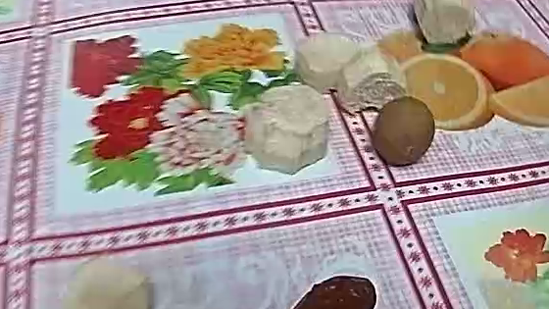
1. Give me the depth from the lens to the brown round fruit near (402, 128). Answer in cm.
Depth: 19.6 cm.
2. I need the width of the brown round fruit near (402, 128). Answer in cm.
Around 2.0 cm, I'd say.
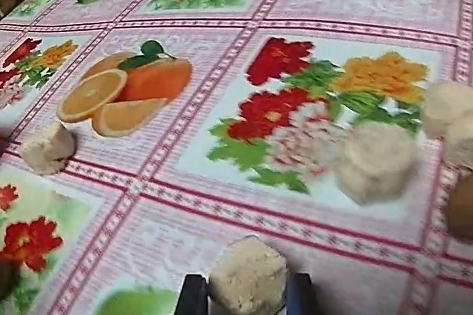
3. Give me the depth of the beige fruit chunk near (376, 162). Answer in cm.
Depth: 12.9 cm.
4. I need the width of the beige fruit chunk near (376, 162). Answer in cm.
Around 2.4 cm, I'd say.
